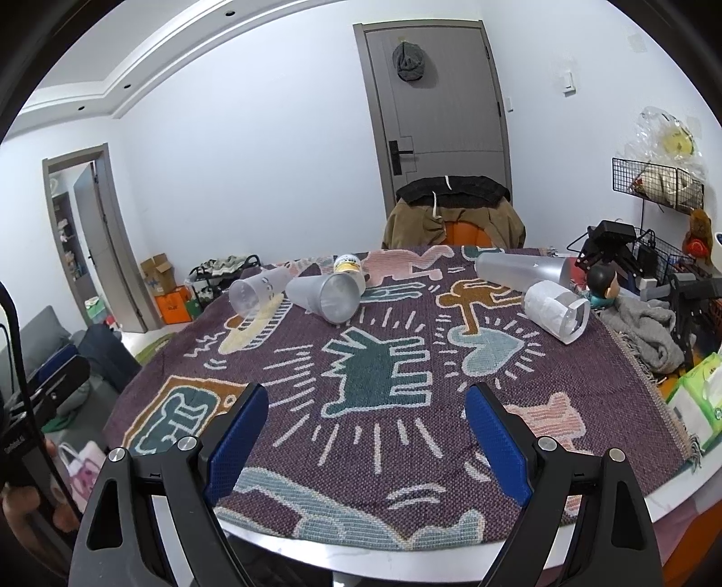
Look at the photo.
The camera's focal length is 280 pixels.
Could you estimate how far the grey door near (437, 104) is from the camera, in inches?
Around 54.1 in
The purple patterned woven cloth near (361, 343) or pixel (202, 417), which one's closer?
Pixel (202, 417)
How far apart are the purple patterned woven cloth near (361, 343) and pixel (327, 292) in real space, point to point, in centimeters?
Around 10.0 cm
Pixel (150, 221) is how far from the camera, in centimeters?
Around 196.0 cm
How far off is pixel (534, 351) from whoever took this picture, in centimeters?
Around 32.6 cm
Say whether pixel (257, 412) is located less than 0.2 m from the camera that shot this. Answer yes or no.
Yes
